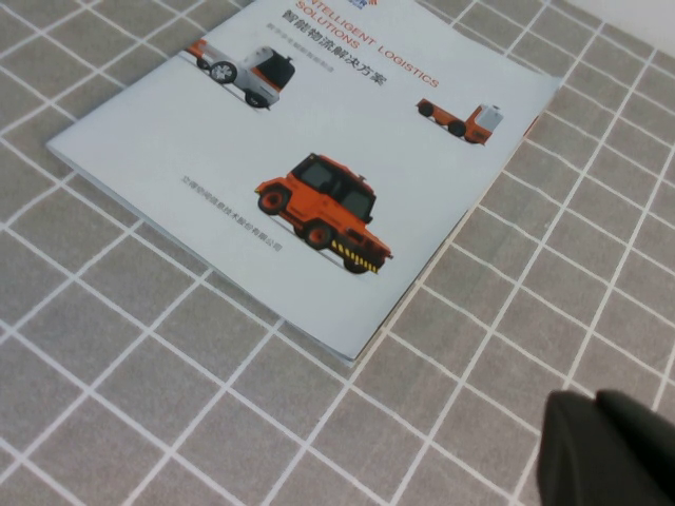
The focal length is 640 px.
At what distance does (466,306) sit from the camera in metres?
0.37

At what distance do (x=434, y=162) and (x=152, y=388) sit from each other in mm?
228

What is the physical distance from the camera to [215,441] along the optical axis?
297 mm

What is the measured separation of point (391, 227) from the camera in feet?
1.26

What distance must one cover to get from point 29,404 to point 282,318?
0.406ft

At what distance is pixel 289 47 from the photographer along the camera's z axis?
0.45 m

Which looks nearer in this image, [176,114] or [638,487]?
[638,487]

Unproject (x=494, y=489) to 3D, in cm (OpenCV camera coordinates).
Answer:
(7.7, 10.8, 31.2)

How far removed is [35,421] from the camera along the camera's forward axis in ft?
0.94

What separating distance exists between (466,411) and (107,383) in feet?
0.58

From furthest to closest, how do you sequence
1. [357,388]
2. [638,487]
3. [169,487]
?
[357,388] → [169,487] → [638,487]

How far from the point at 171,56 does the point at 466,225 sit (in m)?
0.22

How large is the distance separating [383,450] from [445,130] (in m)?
0.23

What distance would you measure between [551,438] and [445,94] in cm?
37.8

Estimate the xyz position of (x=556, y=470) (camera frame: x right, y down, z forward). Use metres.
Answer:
(0.037, 0.035, 0.109)

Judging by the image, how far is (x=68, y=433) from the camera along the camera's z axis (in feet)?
0.94

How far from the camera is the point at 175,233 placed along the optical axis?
35.0 cm

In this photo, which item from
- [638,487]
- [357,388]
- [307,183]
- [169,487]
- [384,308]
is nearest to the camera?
[638,487]

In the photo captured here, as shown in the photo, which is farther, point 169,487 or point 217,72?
point 217,72

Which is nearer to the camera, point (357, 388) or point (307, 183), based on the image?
point (357, 388)

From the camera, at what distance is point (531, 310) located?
0.37m

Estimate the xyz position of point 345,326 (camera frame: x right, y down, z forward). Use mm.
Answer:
(5, 32, 341)

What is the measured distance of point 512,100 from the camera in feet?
1.54
